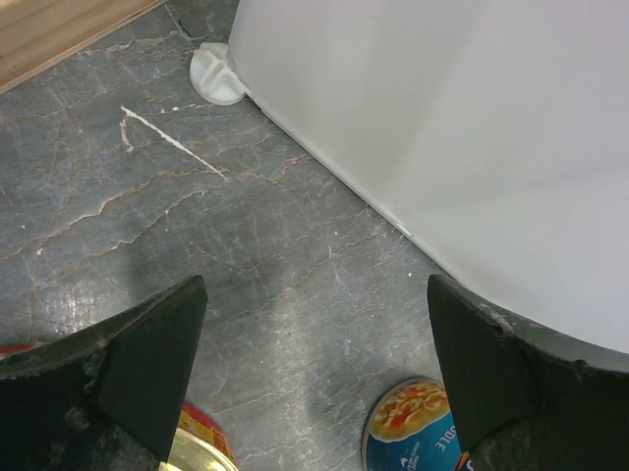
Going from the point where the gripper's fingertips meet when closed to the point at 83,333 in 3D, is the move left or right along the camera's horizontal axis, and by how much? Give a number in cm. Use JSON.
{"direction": "left", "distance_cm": 5.7}

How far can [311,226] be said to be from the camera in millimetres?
245

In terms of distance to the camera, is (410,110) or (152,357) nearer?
(152,357)

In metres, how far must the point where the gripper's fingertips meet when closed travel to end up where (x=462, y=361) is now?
0.062

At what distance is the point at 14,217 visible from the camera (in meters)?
0.187

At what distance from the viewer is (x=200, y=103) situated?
225 millimetres

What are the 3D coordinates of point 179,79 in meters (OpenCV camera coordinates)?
(-0.082, -0.090, 0.222)

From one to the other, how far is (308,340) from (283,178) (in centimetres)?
10.3

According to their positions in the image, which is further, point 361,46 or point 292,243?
point 292,243

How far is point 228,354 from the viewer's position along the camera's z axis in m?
0.220

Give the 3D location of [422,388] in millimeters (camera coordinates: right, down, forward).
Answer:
(64, 98, 243)

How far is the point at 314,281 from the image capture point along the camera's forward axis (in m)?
0.243

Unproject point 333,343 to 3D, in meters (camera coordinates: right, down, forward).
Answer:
(0.008, 0.070, 0.244)

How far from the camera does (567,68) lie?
110 millimetres

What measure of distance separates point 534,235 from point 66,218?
0.234 meters

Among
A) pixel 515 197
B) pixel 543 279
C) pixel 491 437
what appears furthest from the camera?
pixel 543 279

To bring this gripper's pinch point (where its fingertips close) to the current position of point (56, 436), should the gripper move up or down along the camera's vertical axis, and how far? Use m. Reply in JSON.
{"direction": "down", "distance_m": 0.018}

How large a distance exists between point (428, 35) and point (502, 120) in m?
0.041

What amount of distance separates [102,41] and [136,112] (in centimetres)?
4.2

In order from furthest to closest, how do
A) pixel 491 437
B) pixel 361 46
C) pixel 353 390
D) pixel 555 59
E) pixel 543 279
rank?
pixel 353 390 > pixel 543 279 > pixel 361 46 > pixel 555 59 > pixel 491 437

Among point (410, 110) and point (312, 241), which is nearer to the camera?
point (410, 110)

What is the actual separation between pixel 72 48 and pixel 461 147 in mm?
203

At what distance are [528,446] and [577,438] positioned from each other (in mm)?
16

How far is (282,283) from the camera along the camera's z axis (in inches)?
9.25

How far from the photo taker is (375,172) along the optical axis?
21.7 centimetres

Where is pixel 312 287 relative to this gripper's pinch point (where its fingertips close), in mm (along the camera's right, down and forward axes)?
(-3, 14, 93)

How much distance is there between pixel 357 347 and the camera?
0.820ft
